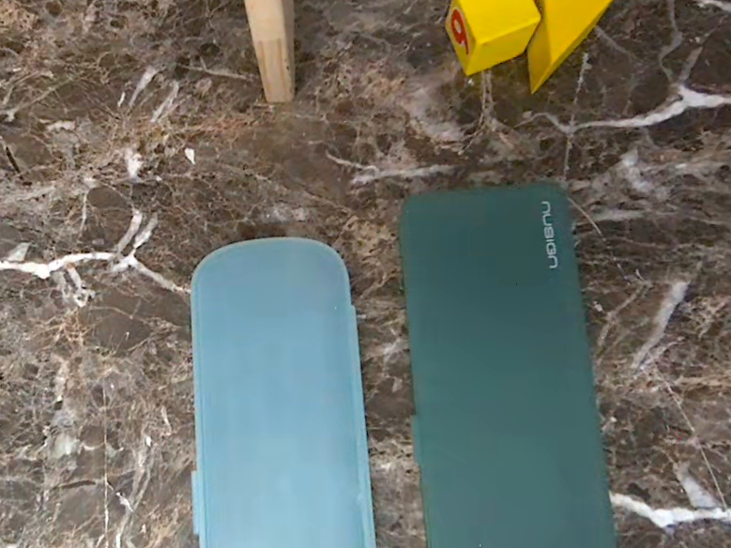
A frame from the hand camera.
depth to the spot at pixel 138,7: 32.7 cm
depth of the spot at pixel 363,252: 31.2 cm
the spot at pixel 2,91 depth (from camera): 31.4 cm
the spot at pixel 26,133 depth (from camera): 31.1 cm
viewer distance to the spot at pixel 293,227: 31.1 cm
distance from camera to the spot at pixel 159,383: 29.4 cm
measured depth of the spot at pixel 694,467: 30.4 cm
